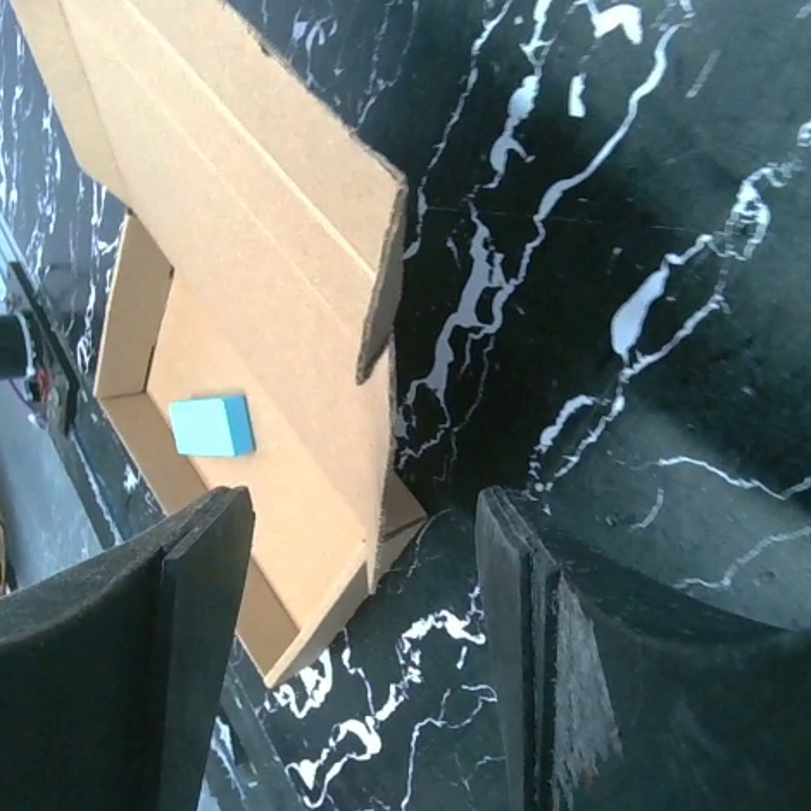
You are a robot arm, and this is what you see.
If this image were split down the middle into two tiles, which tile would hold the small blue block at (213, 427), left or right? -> Left
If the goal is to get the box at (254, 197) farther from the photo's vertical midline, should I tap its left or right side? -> Right
